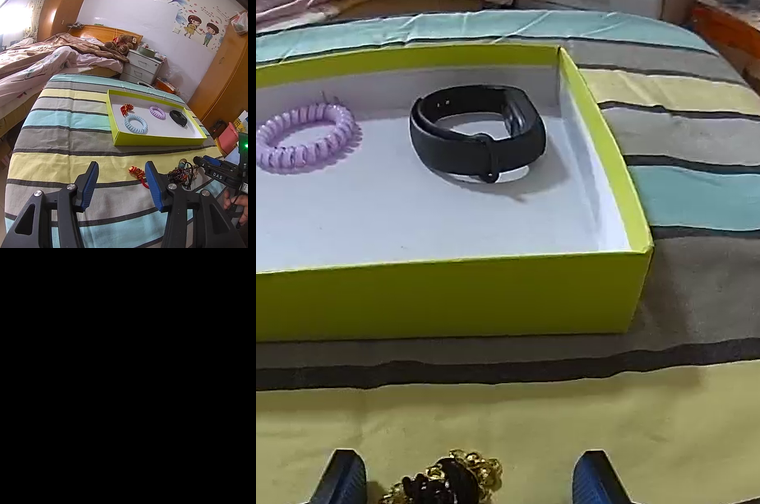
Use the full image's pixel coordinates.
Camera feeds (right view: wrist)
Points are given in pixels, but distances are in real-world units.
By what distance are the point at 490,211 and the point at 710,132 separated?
136 millimetres

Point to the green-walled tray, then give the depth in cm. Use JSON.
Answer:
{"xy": [305, 304], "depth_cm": 12.9}

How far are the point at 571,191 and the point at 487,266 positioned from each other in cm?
8.5

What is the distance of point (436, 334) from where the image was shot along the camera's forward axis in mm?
143

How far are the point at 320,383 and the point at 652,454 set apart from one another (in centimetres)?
9.5

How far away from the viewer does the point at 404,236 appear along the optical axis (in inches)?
6.95

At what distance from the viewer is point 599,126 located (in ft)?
0.59

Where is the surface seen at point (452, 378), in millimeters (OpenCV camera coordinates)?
(-16, 35, 138)

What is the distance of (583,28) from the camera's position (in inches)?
13.60

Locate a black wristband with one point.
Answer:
[478,133]

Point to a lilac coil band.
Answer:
(305, 137)

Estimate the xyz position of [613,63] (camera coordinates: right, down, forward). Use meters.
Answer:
(0.067, -0.120, 0.301)

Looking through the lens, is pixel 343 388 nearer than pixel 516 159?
Yes

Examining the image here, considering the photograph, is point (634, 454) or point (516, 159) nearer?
point (634, 454)

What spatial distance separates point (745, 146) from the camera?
0.786 ft

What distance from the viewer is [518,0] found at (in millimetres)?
1227

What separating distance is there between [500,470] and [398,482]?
2.6 cm

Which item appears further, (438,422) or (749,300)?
(749,300)

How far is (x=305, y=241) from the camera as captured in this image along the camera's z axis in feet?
0.57

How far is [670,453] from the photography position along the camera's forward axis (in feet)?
0.40
